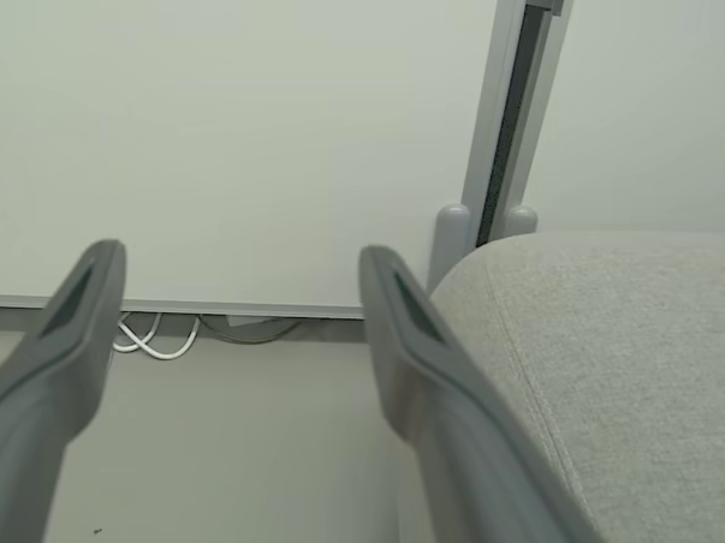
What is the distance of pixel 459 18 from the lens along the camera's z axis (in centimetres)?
62.6

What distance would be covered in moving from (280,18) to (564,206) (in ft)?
1.347

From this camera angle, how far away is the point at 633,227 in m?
0.787

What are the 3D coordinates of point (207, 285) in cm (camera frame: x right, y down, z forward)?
(-21.0, 2.0, 77.7)

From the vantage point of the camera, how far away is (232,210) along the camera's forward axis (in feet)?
2.359

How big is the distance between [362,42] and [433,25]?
0.075 meters

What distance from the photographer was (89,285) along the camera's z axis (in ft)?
0.281

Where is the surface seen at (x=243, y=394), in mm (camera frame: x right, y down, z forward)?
(-156, 162, 763)

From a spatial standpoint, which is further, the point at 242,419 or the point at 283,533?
the point at 242,419

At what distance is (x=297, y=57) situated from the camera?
0.625 metres

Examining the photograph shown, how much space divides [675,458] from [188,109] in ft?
1.819

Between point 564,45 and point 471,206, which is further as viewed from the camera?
point 471,206

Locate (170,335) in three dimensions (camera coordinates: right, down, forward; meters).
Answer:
(-0.284, 0.097, 0.841)

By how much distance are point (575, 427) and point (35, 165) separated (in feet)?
2.096

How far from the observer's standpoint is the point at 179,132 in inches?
25.84

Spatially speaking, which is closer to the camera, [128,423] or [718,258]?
[718,258]

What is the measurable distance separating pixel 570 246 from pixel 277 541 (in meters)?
0.402

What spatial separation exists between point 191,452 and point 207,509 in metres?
0.078

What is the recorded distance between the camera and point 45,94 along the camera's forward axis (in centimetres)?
61.1

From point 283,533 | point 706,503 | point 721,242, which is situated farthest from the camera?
point 283,533

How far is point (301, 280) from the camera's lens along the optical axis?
78.7cm

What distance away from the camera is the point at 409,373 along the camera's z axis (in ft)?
0.282

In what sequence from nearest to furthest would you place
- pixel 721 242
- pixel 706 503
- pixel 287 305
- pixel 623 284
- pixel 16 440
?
1. pixel 16 440
2. pixel 706 503
3. pixel 623 284
4. pixel 721 242
5. pixel 287 305
